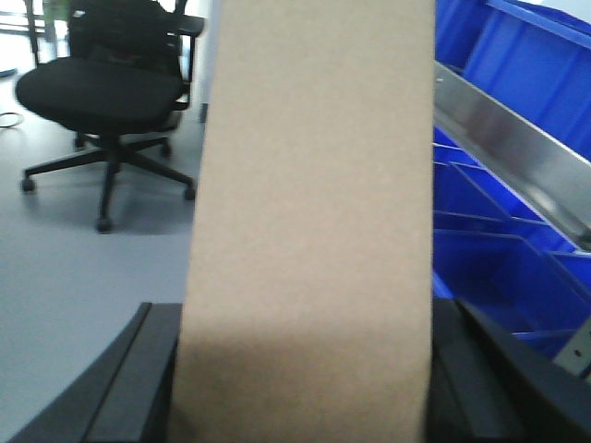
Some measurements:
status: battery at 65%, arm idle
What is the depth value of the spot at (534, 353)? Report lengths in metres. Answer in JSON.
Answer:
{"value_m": 0.083}
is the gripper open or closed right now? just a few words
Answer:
partly open, around an object
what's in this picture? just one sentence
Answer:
a plain tan, box-like object is up close in front of the camera, with a black office chair on a grey floor and some blue structures blurred in the background.
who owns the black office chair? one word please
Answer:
unknown
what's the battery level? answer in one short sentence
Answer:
the battery is at 65%.
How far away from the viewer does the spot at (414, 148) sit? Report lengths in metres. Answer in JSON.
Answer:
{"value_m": 0.089}
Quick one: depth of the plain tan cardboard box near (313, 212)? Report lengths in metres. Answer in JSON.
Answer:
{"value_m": 0.086}
